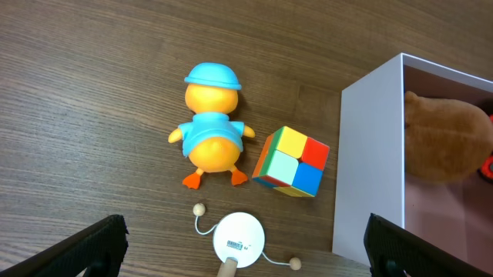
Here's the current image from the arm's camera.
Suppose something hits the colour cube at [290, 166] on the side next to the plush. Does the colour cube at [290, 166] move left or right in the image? left
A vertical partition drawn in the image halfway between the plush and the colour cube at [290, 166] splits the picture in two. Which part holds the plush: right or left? right
